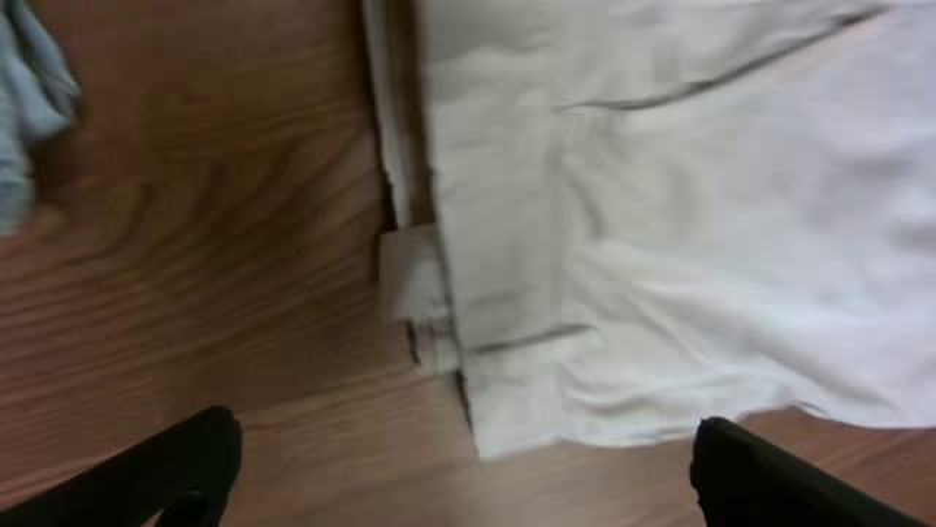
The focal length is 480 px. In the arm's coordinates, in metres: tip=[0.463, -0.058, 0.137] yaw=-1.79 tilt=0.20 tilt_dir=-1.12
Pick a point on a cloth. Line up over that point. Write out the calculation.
Cloth: pixel (37, 82)
Where the gripper would land: (423, 241)
Error right in the picture ≈ -0.134 m
Error up in the picture ≈ 0.068 m
Picture right, in the arm's axes = (cos(yaw), sin(yaw)) = (cos(-1.79), sin(-1.79)) = (-0.217, -0.976)
Picture up, in the arm's axes = (-sin(yaw), cos(yaw)) = (0.976, -0.217)
Move = error right * picture right + error up * picture up = -0.134 * (-0.217, -0.976) + 0.068 * (0.976, -0.217) = (0.095, 0.116) m
Target = tip + move = (0.463, -0.058) + (0.095, 0.116) = (0.558, 0.058) m
Distance to move = sqrt(0.095^2 + 0.116^2) = 0.150 m
Lined up before the move (within 0.02 m)? 0.150 >= 0.02, so no
